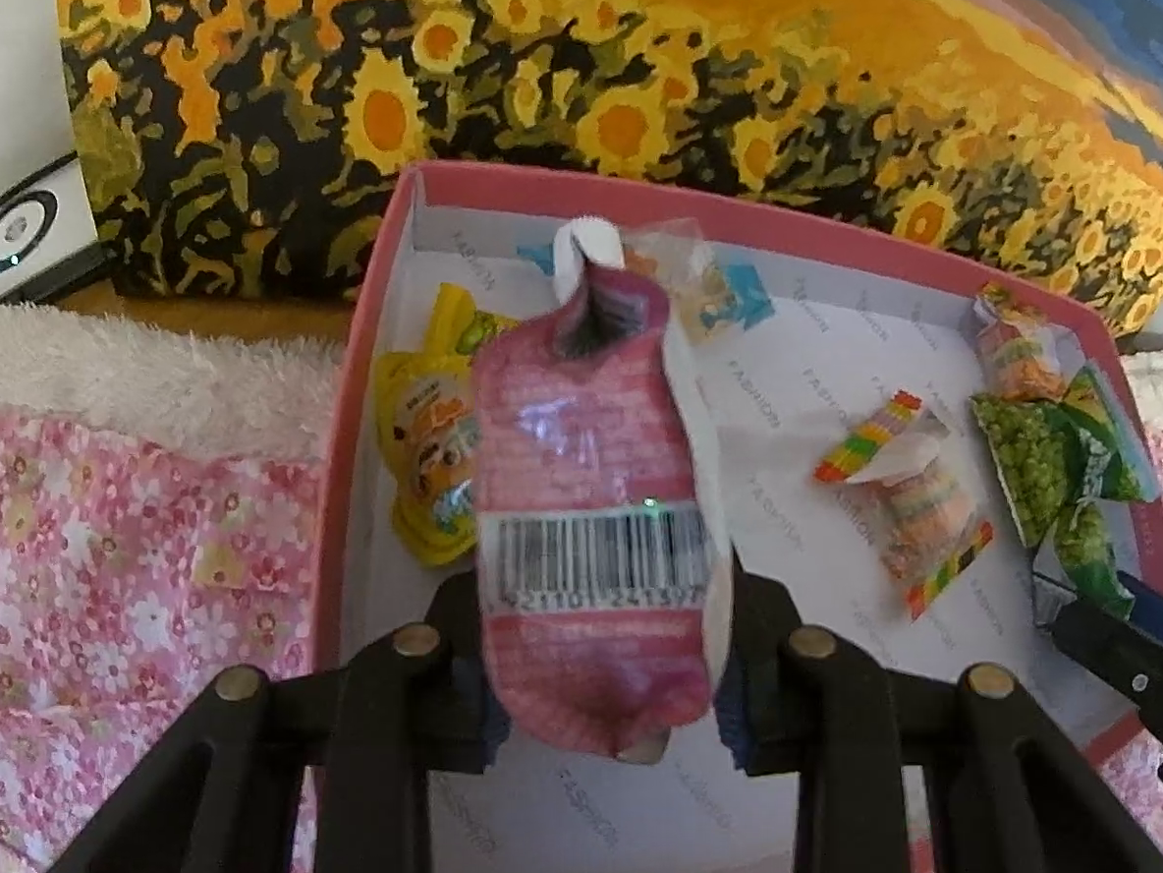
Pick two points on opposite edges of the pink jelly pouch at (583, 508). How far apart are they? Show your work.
Real span ≈ 2.9 cm
Edge pixels: (476, 514), (719, 501)
Apparent span = √((719 - 476)² + (514 - 501)²) = 243 px
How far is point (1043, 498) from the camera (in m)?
0.158
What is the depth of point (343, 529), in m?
0.104
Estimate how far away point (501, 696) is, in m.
0.065
